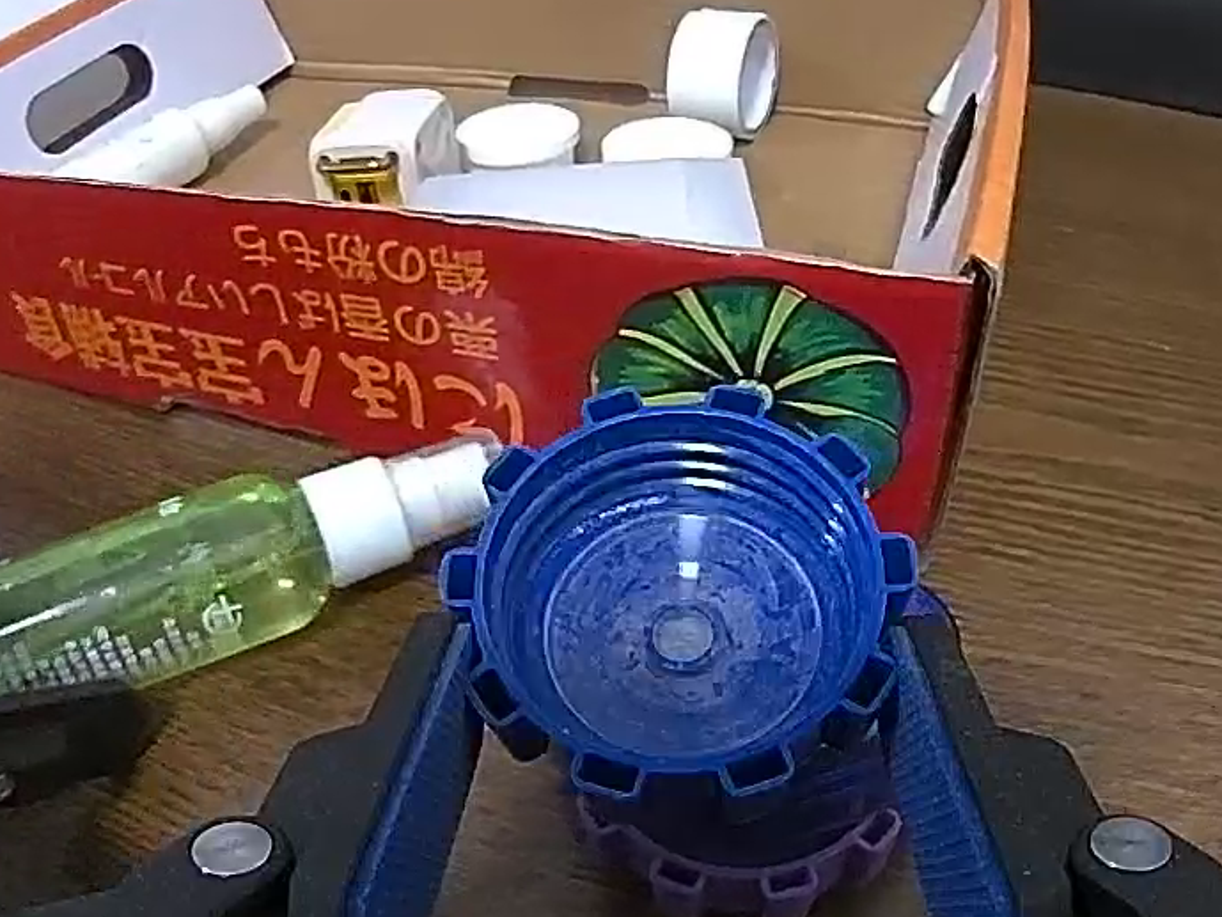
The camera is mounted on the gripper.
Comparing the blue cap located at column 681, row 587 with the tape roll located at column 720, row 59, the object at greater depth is the tape roll.
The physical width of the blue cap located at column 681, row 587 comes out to 5.2 cm.
